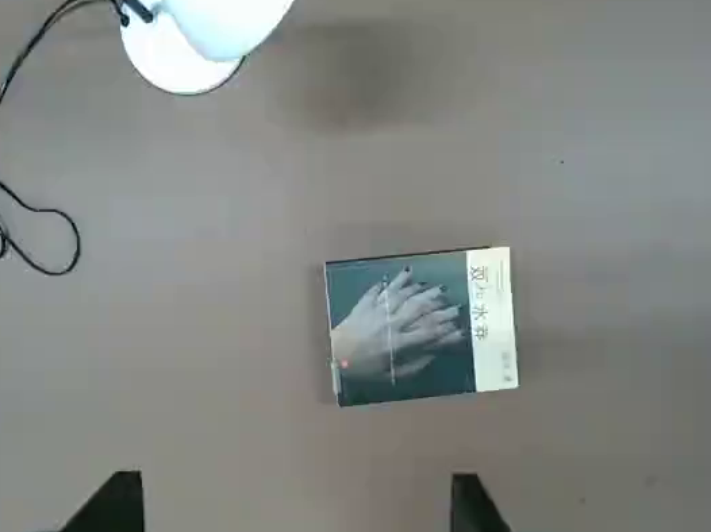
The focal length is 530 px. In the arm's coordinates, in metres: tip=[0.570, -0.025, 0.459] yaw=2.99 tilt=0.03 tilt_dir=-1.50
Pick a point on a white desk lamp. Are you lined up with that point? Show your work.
White desk lamp: at (192, 30)
Where the gripper would land: (329, 317)
Gap right in the image ≈ -0.081 m
Gap up in the image ≈ 0.209 m
Image right, in the arm's axes = (cos(yaw), sin(yaw)) = (cos(2.99), sin(2.99)) = (-0.989, 0.151)
Image up, in the arm's axes = (-sin(yaw), cos(yaw)) = (-0.151, -0.989)
Move = gap right × image right + gap up × image up = -0.081 × (-0.989, 0.151) + 0.209 × (-0.151, -0.989) = (0.049, -0.219) m
Target = tip + move = (0.570, -0.025) + (0.049, -0.219) = (0.619, -0.244) m
Distance to move = √(0.049² + (-0.219)²) = 0.224 m
Lined up (within 0.02 m)? 0.224 ≥ 0.02, so no
